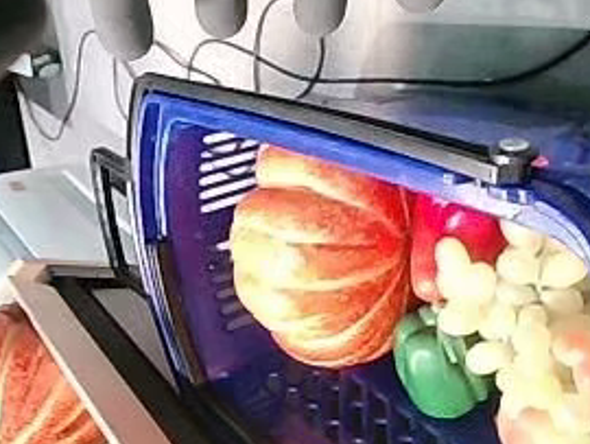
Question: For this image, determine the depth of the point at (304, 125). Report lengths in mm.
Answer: 379 mm

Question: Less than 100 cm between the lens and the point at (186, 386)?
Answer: yes

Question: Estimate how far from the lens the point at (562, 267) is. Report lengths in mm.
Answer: 422 mm

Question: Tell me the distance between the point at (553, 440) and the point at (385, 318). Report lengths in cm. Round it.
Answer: 15 cm

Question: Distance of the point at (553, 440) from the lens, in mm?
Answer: 470 mm

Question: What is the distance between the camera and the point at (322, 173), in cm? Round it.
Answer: 53 cm

